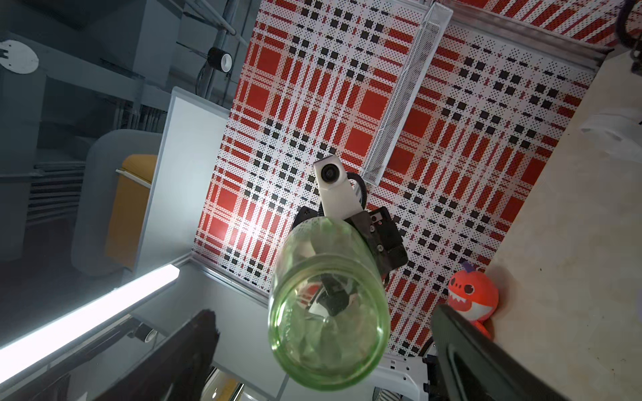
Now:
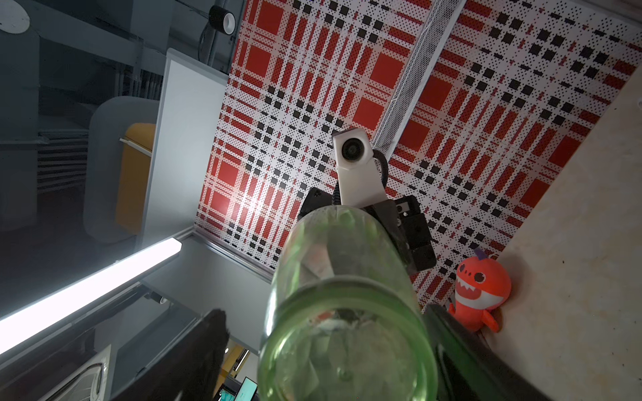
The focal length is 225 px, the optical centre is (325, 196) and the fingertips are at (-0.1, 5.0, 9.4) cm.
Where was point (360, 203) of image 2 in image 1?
[342, 216]
